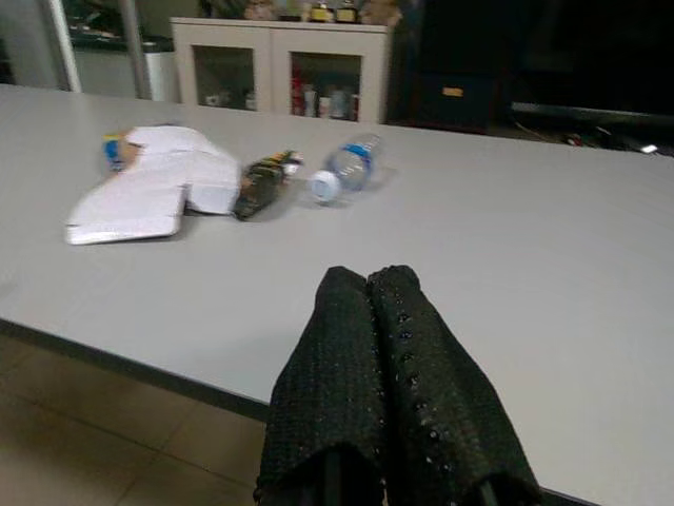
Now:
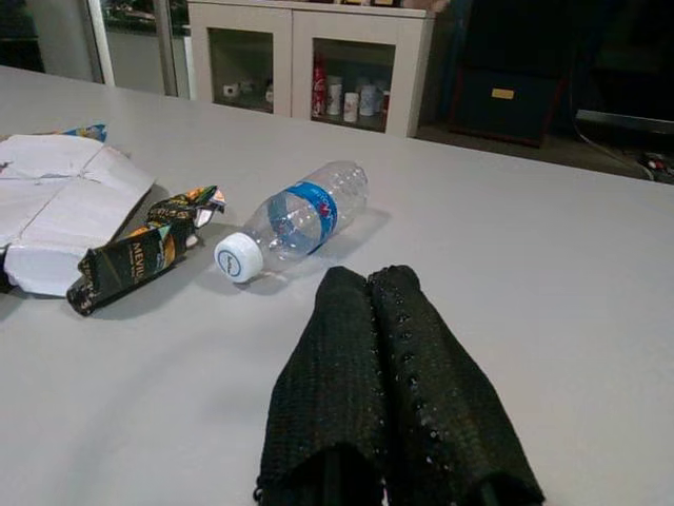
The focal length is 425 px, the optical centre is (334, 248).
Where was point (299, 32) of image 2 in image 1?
[277, 47]
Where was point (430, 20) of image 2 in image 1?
[389, 34]
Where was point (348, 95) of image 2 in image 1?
[322, 99]
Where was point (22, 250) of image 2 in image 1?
[197, 187]
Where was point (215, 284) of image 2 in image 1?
[310, 206]
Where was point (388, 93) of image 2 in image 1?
[356, 96]
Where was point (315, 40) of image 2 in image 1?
[291, 53]
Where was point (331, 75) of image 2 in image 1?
[304, 83]
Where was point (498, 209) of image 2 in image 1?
[468, 164]
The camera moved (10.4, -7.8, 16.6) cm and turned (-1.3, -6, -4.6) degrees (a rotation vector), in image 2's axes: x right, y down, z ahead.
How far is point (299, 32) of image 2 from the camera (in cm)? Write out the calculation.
In image 1: (277, 47)
Lens distortion: small
Without the rotation = (277, 47) rotated by (1.3, 6, 4.6) degrees = (338, 34)
Shift in x = 338 - 299 = 39 px
Pixels from centre = 338 - 334 = 4 px
Depth = (focal length * move right - pixels from centre * move ahead) / shift = (425 * 10.4 - 4 * 16.6) / 39 = (4420 - 66.4) / 39 = 4353.6 / 39 = 111.6 cm
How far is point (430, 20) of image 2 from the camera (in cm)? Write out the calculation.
In image 1: (389, 34)
Lens distortion: small
Without the rotation = (389, 34) rotated by (1.3, 6, 4.6) degrees = (454, 24)
Shift in x = 454 - 430 = 24 px
Pixels from centre = 454 - 334 = 120 px
Depth = (focal length * move right - pixels from centre * move ahead) / shift = (425 * 10.4 - 120 * 16.6) / 24 = (4420 - 1992) / 24 = 2428 / 24 = 101.2 cm
